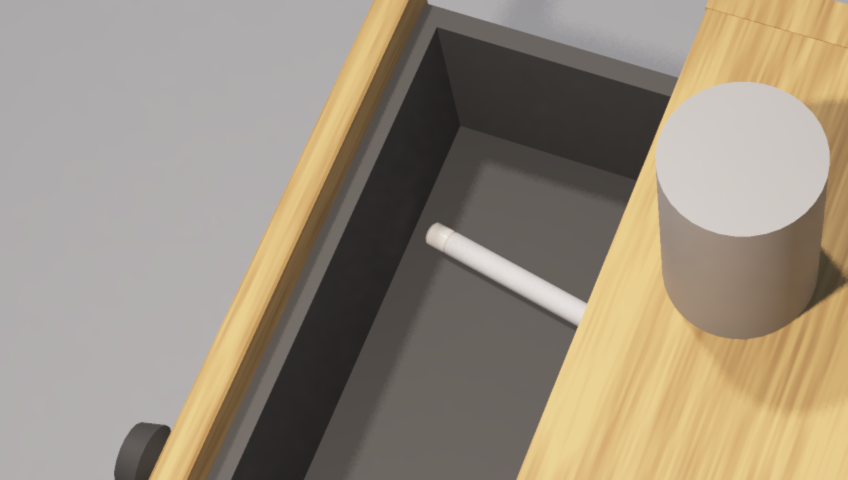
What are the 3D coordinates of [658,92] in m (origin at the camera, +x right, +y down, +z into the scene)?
(0.083, -0.052, 0.751)

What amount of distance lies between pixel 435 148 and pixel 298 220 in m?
0.108

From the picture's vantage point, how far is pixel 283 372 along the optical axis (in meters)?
0.729

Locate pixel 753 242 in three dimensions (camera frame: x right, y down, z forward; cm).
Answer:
(9.3, 0.1, 60.3)

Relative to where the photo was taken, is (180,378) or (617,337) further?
(180,378)

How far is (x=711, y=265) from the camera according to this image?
2.045ft

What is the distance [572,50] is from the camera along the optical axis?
762 mm

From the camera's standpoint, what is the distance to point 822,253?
679mm

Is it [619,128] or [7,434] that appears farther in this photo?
[7,434]

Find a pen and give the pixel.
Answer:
(506, 273)

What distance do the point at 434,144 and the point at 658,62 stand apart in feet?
1.123

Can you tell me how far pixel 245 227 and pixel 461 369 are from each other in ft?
1.128

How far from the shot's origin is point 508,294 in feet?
2.664

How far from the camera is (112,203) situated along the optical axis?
1.139 meters

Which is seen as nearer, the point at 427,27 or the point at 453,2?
the point at 427,27

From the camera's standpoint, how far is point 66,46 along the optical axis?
1183 mm

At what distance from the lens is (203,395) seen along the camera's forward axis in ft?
2.314

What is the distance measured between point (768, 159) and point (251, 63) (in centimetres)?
59.3
